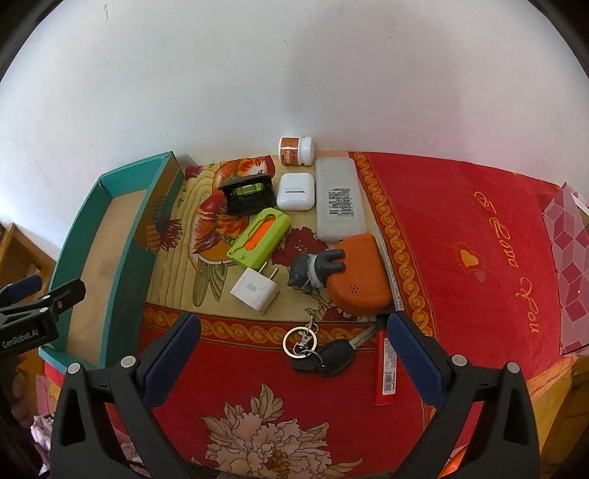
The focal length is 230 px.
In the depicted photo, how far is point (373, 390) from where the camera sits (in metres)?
0.162

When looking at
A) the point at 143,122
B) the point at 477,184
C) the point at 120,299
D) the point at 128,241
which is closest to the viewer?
the point at 120,299

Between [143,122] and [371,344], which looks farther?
[143,122]

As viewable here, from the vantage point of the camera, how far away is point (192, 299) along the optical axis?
0.719ft

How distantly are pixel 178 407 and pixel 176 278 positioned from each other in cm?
14.5

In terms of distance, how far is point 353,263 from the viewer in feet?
0.610

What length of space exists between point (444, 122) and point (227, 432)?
1.552 ft

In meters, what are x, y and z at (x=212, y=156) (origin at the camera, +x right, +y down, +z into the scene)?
(-0.131, -0.145, 0.323)

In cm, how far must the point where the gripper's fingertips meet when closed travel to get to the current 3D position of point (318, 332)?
8.0

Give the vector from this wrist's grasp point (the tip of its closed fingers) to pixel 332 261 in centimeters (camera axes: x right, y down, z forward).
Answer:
(3.1, -2.5, 6.1)

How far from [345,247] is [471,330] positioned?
0.168 meters

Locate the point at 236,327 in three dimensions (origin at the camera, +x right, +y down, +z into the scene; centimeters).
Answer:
(-5.6, 7.6, 20.2)

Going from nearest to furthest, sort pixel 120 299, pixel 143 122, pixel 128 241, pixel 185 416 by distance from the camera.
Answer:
pixel 185 416 → pixel 120 299 → pixel 128 241 → pixel 143 122

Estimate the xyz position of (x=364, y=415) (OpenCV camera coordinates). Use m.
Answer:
(0.061, 0.146, 0.150)

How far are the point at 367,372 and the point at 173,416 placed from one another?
0.633ft

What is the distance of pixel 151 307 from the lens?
0.706ft

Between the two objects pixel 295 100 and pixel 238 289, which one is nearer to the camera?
pixel 238 289

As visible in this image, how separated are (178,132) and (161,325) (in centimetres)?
27.1

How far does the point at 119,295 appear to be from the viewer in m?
0.174

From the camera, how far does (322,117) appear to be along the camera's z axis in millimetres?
273

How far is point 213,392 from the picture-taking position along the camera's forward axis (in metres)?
0.170

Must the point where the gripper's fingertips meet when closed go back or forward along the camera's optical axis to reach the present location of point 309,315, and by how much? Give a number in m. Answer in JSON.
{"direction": "forward", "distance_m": 0.075}

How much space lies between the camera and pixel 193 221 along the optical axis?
27.4 centimetres

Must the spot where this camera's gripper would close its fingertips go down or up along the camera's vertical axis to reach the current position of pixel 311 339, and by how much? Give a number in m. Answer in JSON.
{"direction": "down", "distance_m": 0.044}

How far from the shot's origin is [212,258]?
0.797ft

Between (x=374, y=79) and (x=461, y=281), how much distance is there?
26.6cm

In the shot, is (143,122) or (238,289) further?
(143,122)
